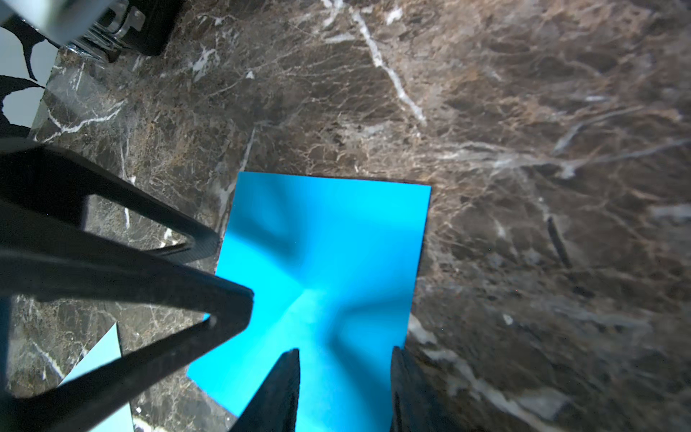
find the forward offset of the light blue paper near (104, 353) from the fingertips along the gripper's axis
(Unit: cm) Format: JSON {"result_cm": 6.2}
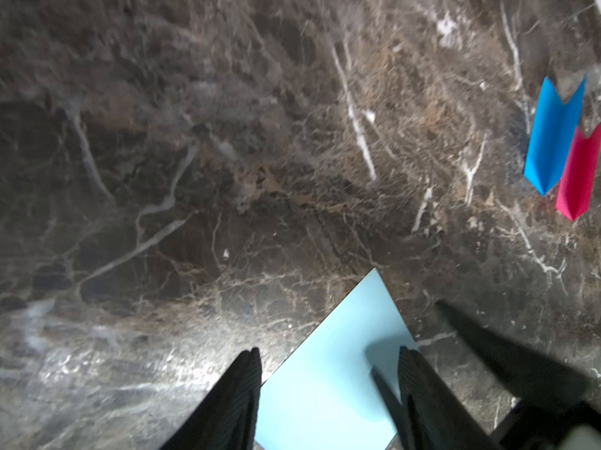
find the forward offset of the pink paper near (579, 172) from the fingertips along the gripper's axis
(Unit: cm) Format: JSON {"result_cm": 27.2}
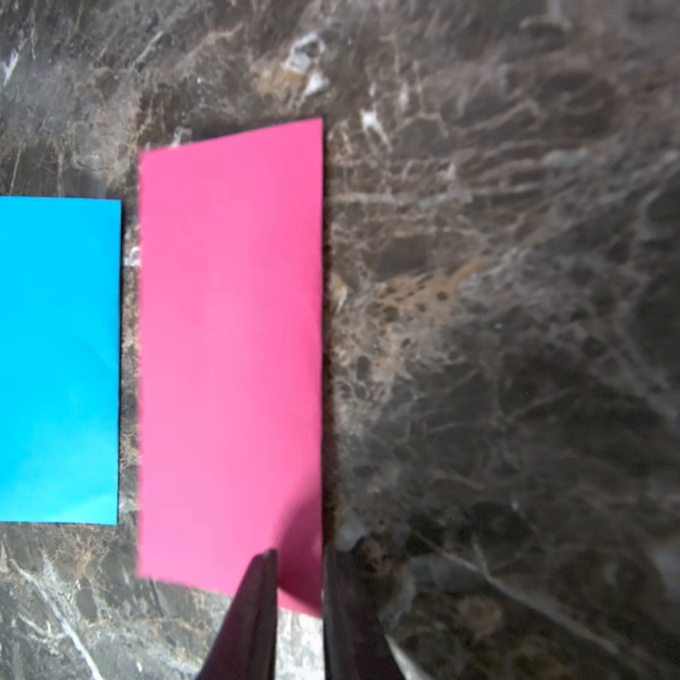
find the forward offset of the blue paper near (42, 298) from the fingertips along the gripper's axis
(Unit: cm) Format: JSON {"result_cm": 8.0}
